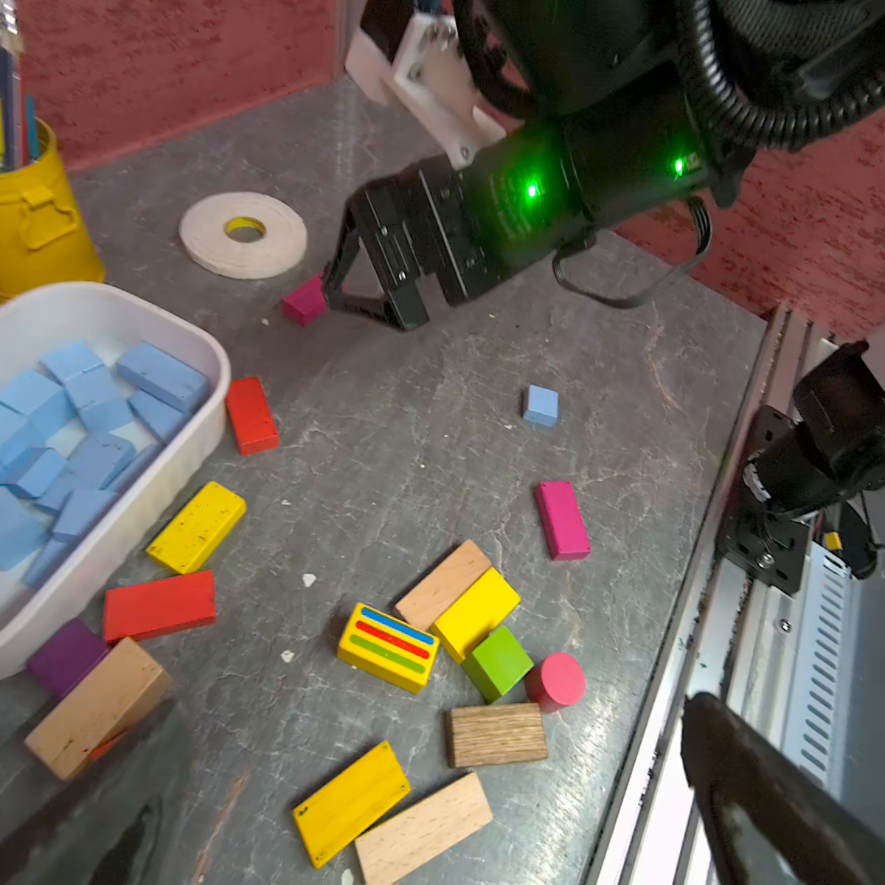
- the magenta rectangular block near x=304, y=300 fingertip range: 435 millimeters
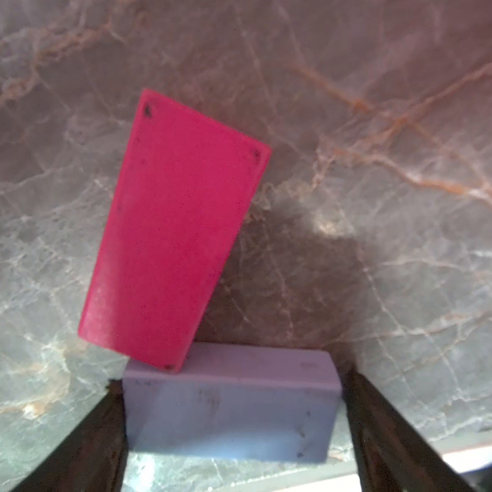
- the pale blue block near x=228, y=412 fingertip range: 15 millimeters
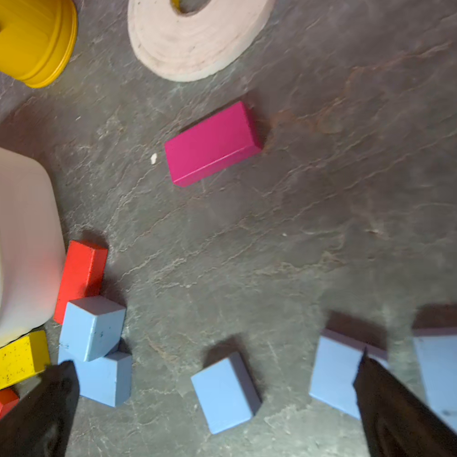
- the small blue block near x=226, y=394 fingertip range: 89 millimeters
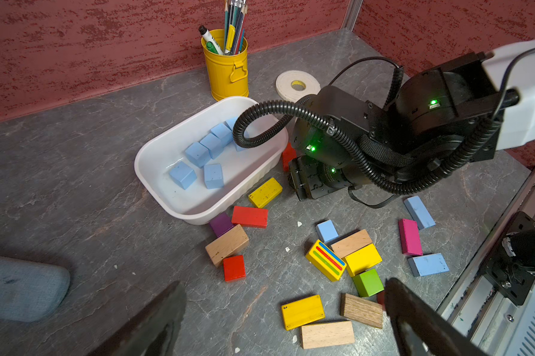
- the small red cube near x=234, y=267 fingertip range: 225 millimeters
